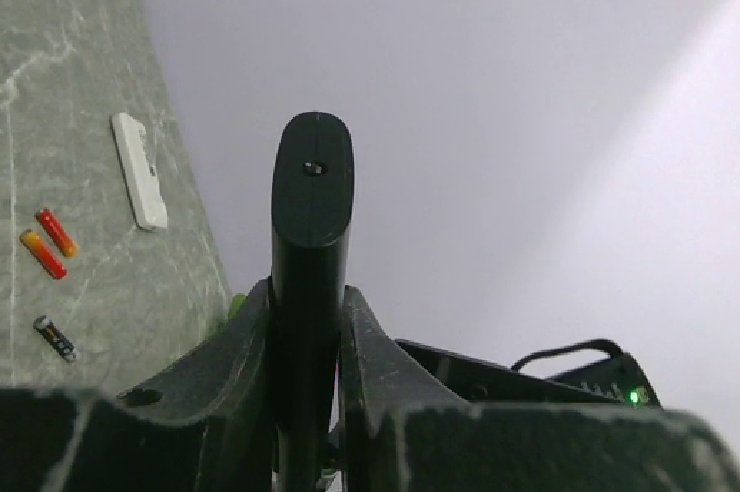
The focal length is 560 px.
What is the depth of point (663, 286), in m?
0.779
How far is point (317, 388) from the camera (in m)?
0.115
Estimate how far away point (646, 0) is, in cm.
78.8
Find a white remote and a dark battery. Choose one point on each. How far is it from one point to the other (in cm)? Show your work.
White remote: at (140, 175), depth ≈ 59.7 cm
Dark battery: at (45, 326), depth ≈ 38.8 cm
Difference in the image plane ≈ 12.6 cm
Depth difference = 59.7 - 38.8 = 20.9 cm
Total distance = √(difference in the image plane² + depth difference²) = √(12.6² + 20.9²) = 24.4 cm
